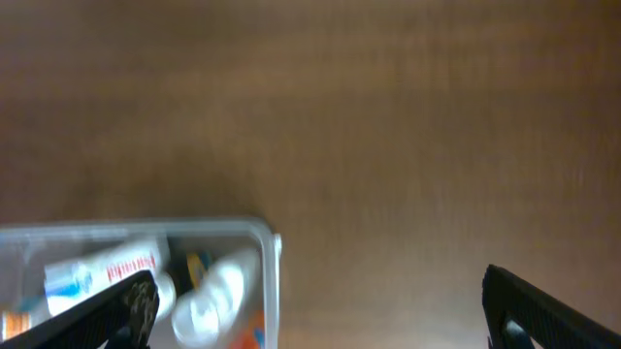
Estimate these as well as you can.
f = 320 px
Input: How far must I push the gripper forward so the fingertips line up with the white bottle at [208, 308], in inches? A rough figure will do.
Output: 3 inches
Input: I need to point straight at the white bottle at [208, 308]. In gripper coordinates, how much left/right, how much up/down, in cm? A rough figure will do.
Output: left 7 centimeters, down 10 centimeters
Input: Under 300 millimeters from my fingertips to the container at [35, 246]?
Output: nope
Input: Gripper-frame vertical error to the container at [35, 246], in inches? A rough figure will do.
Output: down 6 inches
